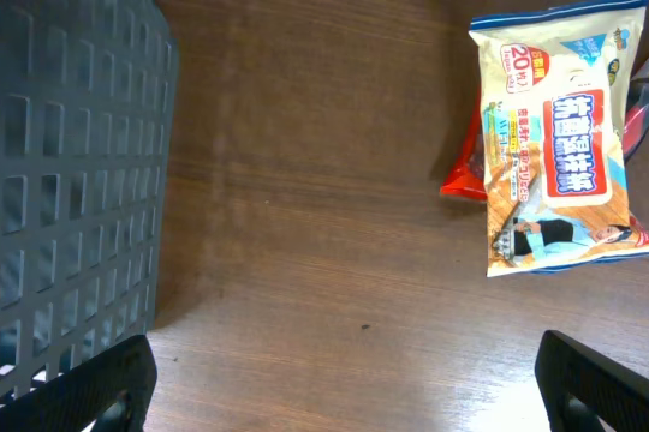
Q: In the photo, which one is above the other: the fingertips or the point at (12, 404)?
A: The fingertips appear above the point at (12, 404) in the photo.
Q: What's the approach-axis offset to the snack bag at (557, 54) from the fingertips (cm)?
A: 25 centimeters ahead.
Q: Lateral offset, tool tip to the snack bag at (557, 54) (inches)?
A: About 6 inches right, I think.
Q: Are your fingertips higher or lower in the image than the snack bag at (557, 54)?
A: The fingertips are lower in the image.
